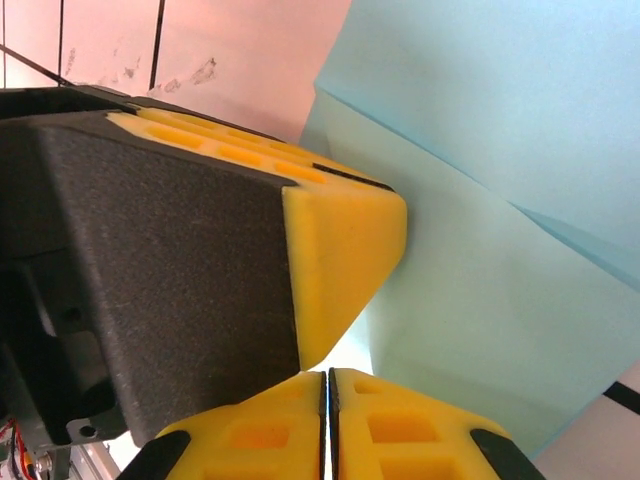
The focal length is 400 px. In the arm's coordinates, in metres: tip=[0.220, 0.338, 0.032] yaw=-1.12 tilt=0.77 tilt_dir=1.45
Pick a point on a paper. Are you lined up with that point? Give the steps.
Paper: at (480, 301)
Going straight down, the gripper lands at: (376, 362)
Gap right in the image ≈ 0.028 m
Gap up in the image ≈ 0.021 m
Image right, in the arm's axes = (cos(yaw), sin(yaw)) = (cos(-1.12), sin(-1.12)) = (0.436, -0.900)
Image up, in the arm's axes = (-sin(yaw), cos(yaw)) = (0.900, 0.436)
Move = gap right × image right + gap up × image up = 0.028 × (0.436, -0.900) + 0.021 × (0.900, 0.436) = (0.031, -0.016) m
Goal = tip + move = (0.220, 0.338) + (0.031, -0.016) = (0.251, 0.322) m
Distance to move = √(0.031² + (-0.016)²) = 0.035 m
Lined up (within 0.02 m)? 0.035 ≥ 0.02, so no
